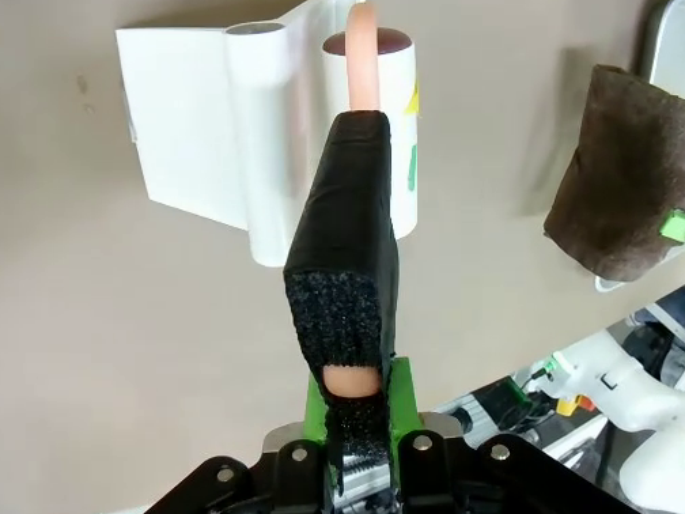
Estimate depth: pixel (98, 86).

~23.0 cm

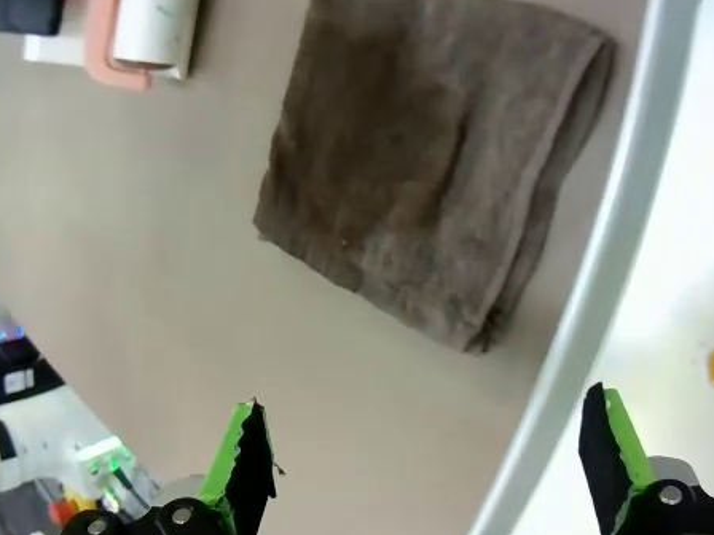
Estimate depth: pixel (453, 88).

~25.1 cm

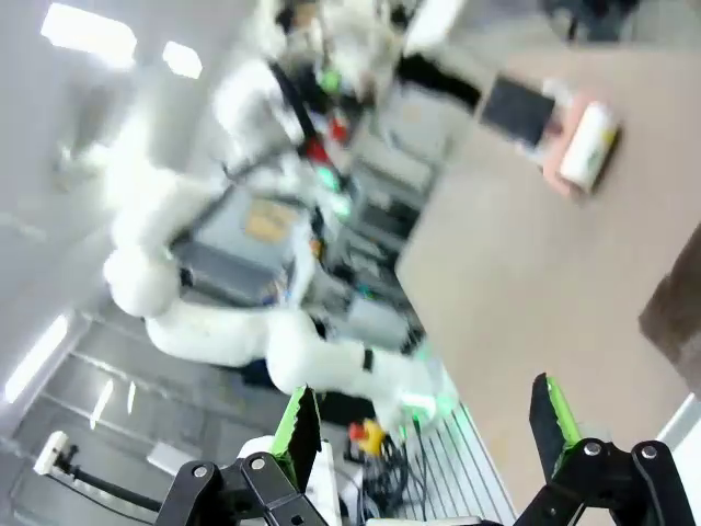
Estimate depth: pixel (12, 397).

~210.9 cm

